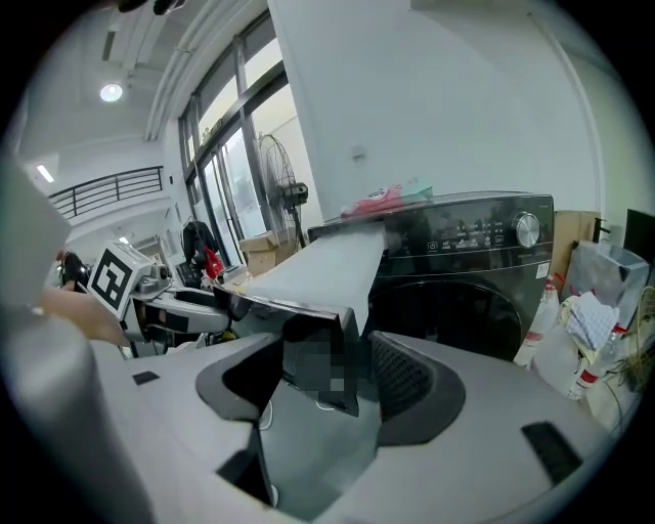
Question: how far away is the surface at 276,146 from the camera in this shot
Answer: 1.41 metres.

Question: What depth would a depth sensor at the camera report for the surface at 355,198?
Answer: 1.03 metres.

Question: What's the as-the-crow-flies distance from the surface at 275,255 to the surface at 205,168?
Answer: 2.61 metres.

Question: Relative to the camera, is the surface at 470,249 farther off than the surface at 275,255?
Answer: No.

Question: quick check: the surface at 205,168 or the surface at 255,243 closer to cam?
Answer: The surface at 255,243.

